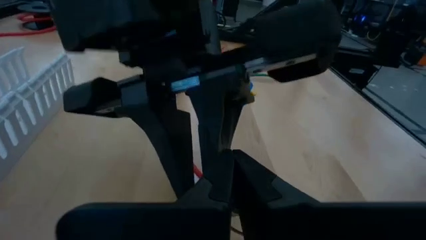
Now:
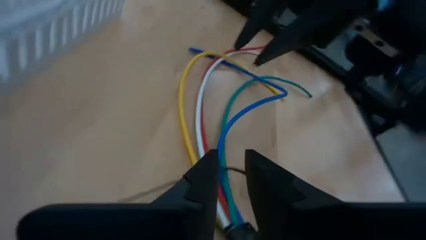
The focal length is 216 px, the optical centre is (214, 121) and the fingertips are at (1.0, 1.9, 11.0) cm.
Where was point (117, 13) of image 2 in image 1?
[71, 84]
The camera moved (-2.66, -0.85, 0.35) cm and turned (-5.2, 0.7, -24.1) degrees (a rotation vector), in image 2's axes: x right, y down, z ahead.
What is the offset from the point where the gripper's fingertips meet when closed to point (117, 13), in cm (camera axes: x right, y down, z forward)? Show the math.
Match in image 1: (71, 84)
Lens distortion: small
With the camera's turn undone = (71, 84) rotated by (5.2, -0.7, 24.1) degrees = (95, 5)
Shift in x = 95 - 117 = -22 px
Pixels from centre = 95 - 214 = -119 px
Depth = (focal length * move right - pixels from centre * move ahead) / shift = (216 * (-2.66) - (-119) * 0.35) / (-22) = (-574.56 - (-41.65)) / (-22) = -532.91 / (-22) = 24.2 cm
Right of the camera: about -11.0 cm
Down from the camera: about -12.2 cm
From the fingertips = (right, down, depth) - fingertips = (-11.0, -12.2, 24.2) - (1.0, 1.9, 11.0) = (-12.0, -14.1, 13.2) cm
Is that point where the fingertips would close? no
